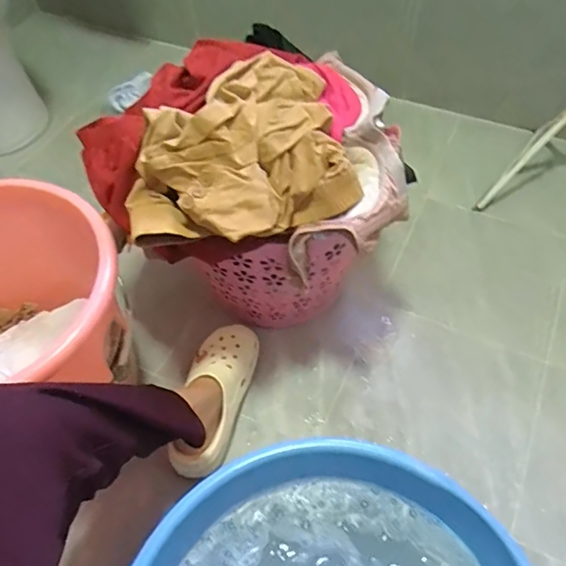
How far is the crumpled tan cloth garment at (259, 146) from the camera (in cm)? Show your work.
Opposite edges: (128, 193), (362, 193)
Actual size ≈ 29.9 cm
Size in pixels = 362 − 128 = 234 px
Focal length ≈ 510 px
Depth = focal length × actual size / size in pixels = 510 × 29.9 / 234 = 65.2 cm
